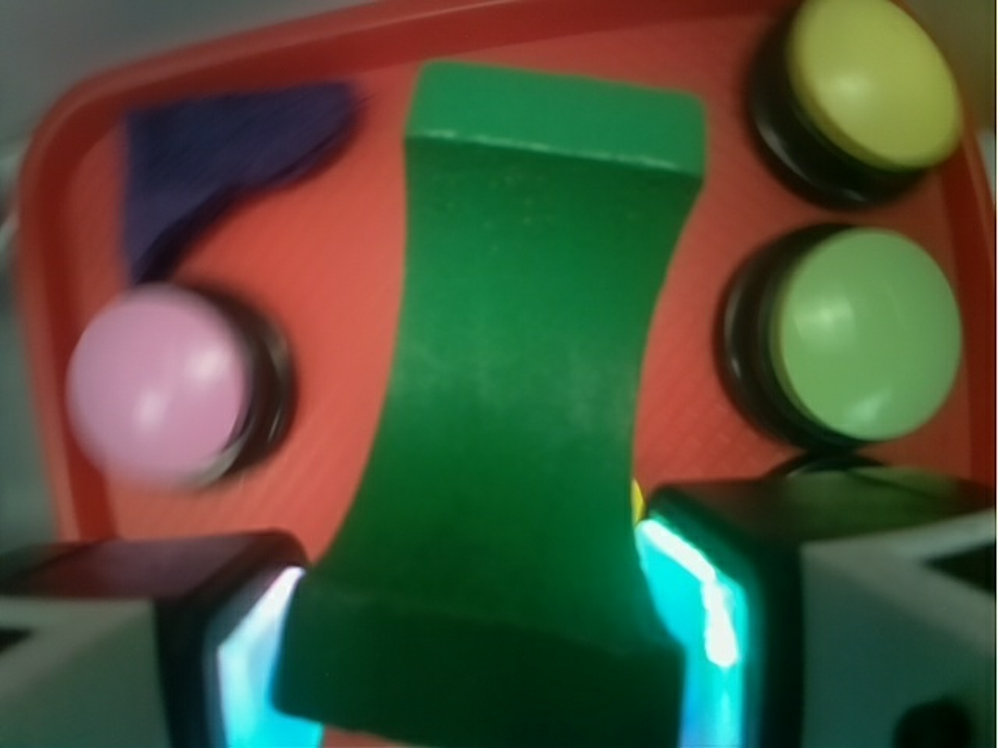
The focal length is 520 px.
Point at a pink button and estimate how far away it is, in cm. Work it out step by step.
Location: (158, 388)
Edge pixels: (66, 387), (290, 387)
Size in pixels = 290 − 66 = 224 px
True size ≈ 8.4 cm
Depth = focal length × true size ÷ size in pixels = 520 × 8.4 ÷ 224 = 19.5 cm
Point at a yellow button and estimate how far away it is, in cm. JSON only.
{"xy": [869, 83], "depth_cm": 16.2}
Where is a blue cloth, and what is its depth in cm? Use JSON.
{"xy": [219, 147], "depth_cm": 20.0}
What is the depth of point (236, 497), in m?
0.217
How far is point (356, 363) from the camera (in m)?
0.213
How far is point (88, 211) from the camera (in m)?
0.217
